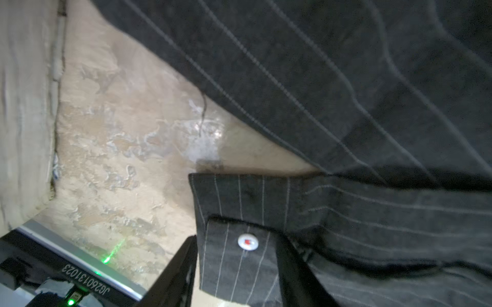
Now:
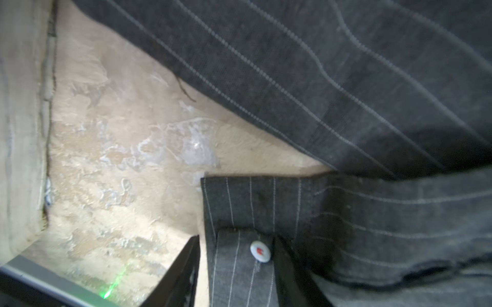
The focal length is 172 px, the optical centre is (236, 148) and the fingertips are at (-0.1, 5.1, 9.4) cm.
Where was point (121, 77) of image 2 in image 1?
[131, 68]
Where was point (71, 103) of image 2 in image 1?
[80, 86]
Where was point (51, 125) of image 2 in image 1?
[59, 105]
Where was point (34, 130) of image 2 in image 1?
[44, 110]
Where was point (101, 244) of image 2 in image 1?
[104, 219]
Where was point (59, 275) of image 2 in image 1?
[65, 239]
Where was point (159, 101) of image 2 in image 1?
[168, 97]
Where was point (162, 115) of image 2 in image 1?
[170, 111]
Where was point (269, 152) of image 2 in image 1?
[272, 162]
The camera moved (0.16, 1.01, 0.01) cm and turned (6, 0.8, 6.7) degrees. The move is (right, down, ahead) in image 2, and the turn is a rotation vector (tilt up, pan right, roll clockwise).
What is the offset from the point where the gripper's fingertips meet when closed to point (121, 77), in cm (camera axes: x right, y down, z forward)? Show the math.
In image 1: (131, 68)
Lens distortion: small
With the camera's turn undone = (131, 68) rotated by (-6, -0.8, -6.7) degrees = (124, 101)
Disparity in y = 101 - 77 = 24 px
Pixels from centre = 101 - 148 = -47 px
Depth = (focal length * move down - pixels from centre * move ahead) / disparity = (172 * 1.01 - (-47) * 0.01) / 24 = (173.72 - (-0.47)) / 24 = 174.19 / 24 = 7.3 cm
Right of the camera ~ -4.9 cm
Down from the camera ~ -2.8 cm
From the fingertips = (right, down, depth) - fingertips = (-4.9, -2.8, 7.3) - (-0.1, 5.1, 9.4) = (-4.8, -7.9, -2.1) cm
Between the fingers? no
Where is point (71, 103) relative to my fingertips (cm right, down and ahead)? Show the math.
In image 1: (80, 86)
Lens distortion: small
With the camera's turn undone = (80, 86) rotated by (-6, -0.8, -6.7) degrees = (75, 123)
Disparity in y = 123 - 103 = 20 px
Pixels from centre = 123 - 148 = -25 px
Depth = (focal length * move down - pixels from centre * move ahead) / disparity = (172 * 1.01 - (-25) * 0.01) / 20 = (173.72 - (-0.25)) / 20 = 173.97 / 20 = 8.7 cm
Right of the camera ~ -8.4 cm
Down from the camera ~ -2.1 cm
From the fingertips = (right, down, depth) - fingertips = (-8.4, -2.1, 8.7) - (-0.1, 5.1, 9.4) = (-8.3, -7.2, -0.7) cm
Between the fingers? no
